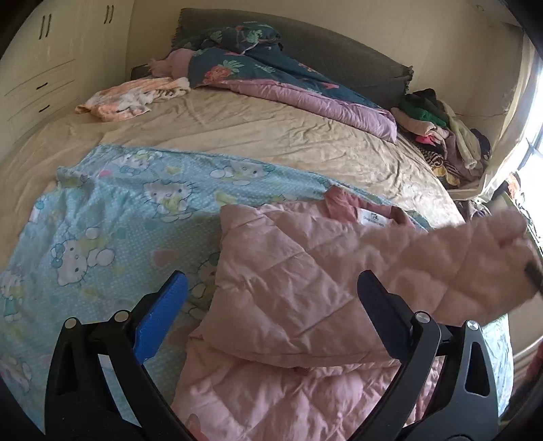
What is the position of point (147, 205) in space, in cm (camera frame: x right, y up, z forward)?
(-20.1, 1.8, 29.8)

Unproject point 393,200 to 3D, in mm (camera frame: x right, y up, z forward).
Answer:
(348, 44, 519)

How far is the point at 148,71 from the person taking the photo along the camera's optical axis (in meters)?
1.021

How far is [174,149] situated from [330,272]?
1.358 feet

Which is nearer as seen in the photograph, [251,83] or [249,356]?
[249,356]

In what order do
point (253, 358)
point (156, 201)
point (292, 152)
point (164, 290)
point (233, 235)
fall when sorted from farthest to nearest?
point (292, 152) > point (156, 201) > point (233, 235) > point (253, 358) > point (164, 290)

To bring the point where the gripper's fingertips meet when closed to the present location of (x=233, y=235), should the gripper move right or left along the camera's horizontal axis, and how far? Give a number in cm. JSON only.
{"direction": "left", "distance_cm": 4.3}

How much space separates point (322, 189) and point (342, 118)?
2.295 feet

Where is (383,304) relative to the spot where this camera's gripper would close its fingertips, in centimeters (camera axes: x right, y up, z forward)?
(5.1, -0.5, -5.1)

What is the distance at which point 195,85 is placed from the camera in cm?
86.4

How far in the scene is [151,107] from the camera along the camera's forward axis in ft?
2.037

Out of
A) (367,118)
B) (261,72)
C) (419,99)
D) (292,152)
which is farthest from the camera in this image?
(419,99)

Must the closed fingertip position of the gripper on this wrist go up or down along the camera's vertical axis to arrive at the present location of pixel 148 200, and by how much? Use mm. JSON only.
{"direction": "up", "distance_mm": 61}

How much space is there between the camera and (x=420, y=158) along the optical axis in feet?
3.174

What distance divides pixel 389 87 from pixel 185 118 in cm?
171.7

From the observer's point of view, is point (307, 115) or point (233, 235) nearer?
point (233, 235)

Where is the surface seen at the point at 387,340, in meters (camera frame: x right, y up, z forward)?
(0.050, -0.054, 0.069)

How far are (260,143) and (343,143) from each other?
35.8cm

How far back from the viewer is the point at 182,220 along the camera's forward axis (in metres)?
0.298

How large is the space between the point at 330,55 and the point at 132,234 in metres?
1.813

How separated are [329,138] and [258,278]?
66.6cm

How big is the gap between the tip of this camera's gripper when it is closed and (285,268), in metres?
0.088

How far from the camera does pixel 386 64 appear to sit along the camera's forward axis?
1.257m

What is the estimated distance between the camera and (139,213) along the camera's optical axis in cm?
28.4

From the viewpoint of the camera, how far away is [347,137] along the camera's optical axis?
0.800m

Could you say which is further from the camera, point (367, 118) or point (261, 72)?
point (367, 118)

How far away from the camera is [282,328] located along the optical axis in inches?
6.72
